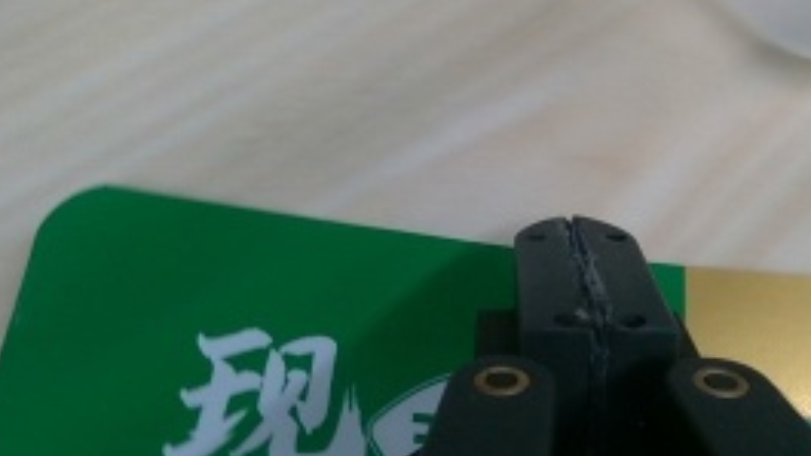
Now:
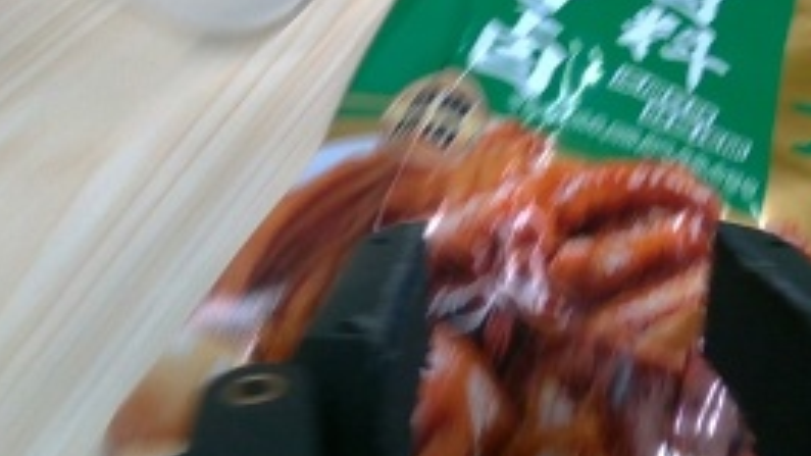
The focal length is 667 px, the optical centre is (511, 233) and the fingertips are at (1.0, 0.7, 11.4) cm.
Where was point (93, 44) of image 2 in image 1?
[638, 19]
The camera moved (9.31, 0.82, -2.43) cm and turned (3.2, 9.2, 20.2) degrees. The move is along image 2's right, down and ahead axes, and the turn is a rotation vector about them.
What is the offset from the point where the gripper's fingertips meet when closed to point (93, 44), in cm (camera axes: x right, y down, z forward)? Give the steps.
Match in image 1: (638, 19)
Lens distortion: small
Without the rotation = (638, 19) rotated by (-3.2, -9.2, -20.2) degrees = (458, 49)
Disparity in x = 458 - 93 = 365 px
Pixels from centre = 458 - 511 = -53 px
Depth = (focal length * move right - pixels from centre * move ahead) / disparity = (667 * 9.31 - (-53) * (-2.43)) / 365 = (6209.77 - 128.79) / 365 = 6080.98 / 365 = 16.7 cm
Right of the camera: about -10.6 cm
Down from the camera: about -4.8 cm
Offset = (right, down, depth) - fingertips = (-10.6, -4.8, 16.7) - (1.0, 0.7, 11.4) = (-11.6, -5.5, 5.3) cm
Between the fingers? no
